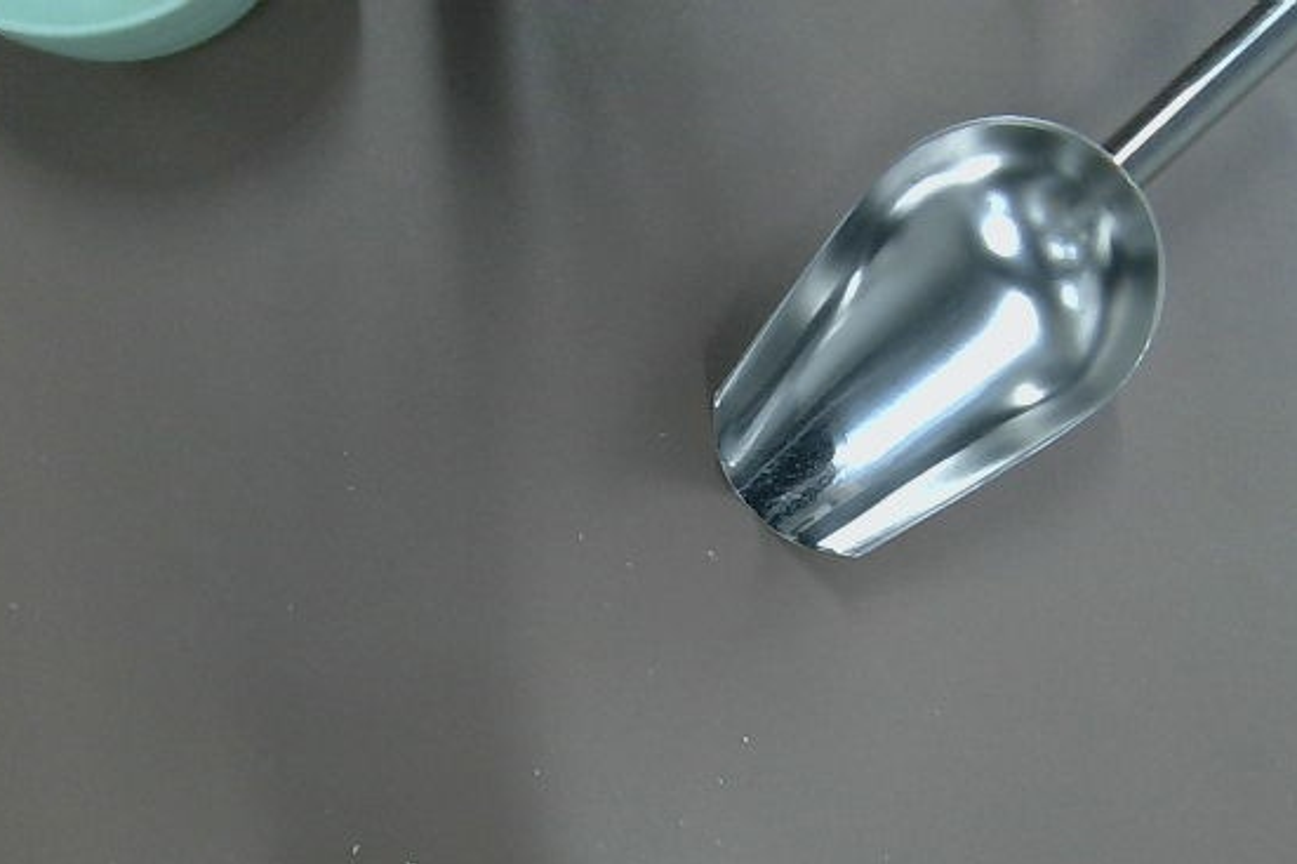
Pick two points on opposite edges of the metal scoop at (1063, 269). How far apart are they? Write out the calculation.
True size ≈ 9.3 cm
Edges: (931, 137), (1144, 350)
Size in the image = √((1144 - 931)² + (350 - 137)²) = 301 px
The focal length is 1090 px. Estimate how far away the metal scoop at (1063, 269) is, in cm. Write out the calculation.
Depth = focal length · true size / size in the image = 1090 · 9.3 / 301 = 33.7 cm
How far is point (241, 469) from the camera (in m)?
0.361
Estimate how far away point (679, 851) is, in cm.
36.3
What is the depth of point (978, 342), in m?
0.342
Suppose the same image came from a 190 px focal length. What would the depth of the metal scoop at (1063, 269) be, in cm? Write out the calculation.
Depth = focal length · true size / size in the image = 190 · 9.3 / 301 = 5.9 cm
